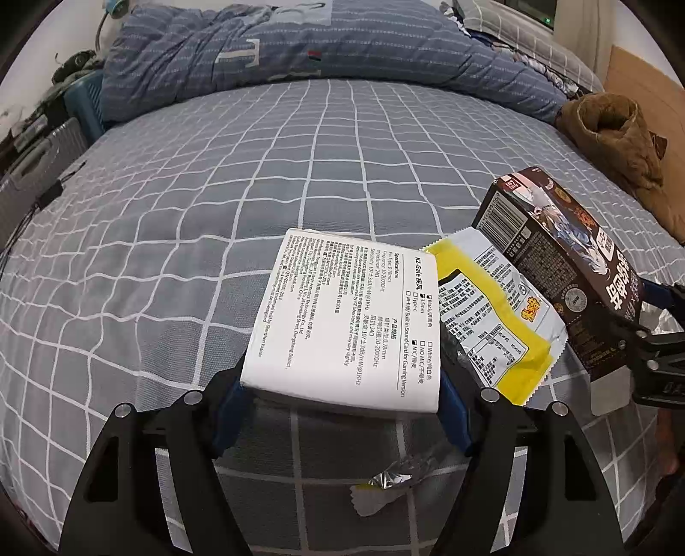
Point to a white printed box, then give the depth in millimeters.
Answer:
(347,317), 94 millimeters

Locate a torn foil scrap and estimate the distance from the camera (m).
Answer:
(385,488), 0.085 m

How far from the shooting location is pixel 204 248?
0.17 meters

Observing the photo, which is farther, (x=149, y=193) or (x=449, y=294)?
(x=149, y=193)

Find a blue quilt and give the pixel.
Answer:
[278,47]

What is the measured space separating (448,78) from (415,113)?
0.33 metres

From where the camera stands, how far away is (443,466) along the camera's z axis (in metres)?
0.09

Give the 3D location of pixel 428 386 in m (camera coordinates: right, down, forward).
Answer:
(0.031, 0.037, 0.083)

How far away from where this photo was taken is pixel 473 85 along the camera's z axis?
0.51m

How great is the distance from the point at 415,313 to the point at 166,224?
20.0 centimetres

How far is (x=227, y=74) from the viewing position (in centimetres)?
49.6

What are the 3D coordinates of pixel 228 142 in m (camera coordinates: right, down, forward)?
(-0.145, -0.180, 0.285)

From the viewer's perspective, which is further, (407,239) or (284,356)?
(407,239)

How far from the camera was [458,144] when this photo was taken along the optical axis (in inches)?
11.70

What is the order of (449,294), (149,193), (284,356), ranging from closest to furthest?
(284,356) → (449,294) → (149,193)

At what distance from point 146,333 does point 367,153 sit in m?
0.26

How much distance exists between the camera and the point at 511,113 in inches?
19.76

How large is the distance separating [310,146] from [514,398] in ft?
0.96

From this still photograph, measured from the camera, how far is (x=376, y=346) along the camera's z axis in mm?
89

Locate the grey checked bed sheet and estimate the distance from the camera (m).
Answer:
[214,180], 0.220 m

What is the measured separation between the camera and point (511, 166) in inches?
10.56
